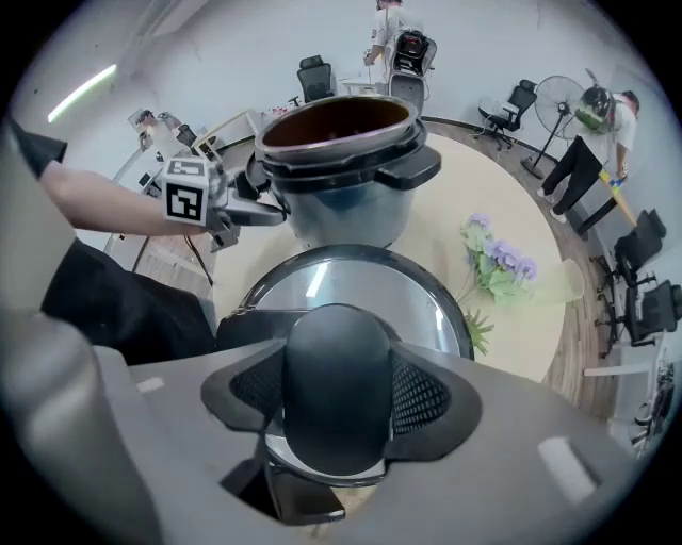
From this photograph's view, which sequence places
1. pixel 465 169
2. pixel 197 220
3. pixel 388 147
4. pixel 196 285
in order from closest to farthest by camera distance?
pixel 388 147 → pixel 197 220 → pixel 465 169 → pixel 196 285

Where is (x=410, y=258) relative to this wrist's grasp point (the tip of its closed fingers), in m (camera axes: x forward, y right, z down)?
(0.209, 0.154, -0.071)

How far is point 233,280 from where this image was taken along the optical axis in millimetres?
361

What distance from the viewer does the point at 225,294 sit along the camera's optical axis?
1.143 feet

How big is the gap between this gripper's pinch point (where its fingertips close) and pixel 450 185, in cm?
49.9

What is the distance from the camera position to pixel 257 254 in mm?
381

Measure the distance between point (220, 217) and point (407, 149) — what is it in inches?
10.25

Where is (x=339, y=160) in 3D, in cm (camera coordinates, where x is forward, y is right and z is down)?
(14.0, 0.0, -10.4)

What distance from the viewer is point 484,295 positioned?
0.251 meters

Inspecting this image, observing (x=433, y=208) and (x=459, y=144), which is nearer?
(x=433, y=208)

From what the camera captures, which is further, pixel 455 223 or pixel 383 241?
pixel 455 223

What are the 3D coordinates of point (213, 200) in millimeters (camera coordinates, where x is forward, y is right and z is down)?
(183, -177, -93)

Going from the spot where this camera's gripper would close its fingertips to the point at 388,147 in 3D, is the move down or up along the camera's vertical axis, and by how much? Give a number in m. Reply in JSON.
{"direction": "up", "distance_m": 0.174}

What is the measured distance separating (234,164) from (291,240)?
333.3 cm

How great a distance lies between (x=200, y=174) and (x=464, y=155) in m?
0.734

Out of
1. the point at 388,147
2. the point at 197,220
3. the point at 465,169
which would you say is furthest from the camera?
the point at 465,169

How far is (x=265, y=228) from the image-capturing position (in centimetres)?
41.6

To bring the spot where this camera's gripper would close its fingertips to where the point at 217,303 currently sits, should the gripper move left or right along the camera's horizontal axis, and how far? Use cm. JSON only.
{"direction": "left", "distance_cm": 29.6}

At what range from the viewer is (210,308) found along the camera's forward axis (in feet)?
1.097

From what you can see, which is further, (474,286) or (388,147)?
(474,286)

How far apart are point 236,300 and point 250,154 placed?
334.7 cm

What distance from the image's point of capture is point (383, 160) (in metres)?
0.143

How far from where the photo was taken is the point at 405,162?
0.149 meters

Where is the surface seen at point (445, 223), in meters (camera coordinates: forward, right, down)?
(0.329, 0.248, -0.103)

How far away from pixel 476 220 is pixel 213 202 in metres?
0.472

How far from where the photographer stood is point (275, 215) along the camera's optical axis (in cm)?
21.0

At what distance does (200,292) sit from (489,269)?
2.066 m
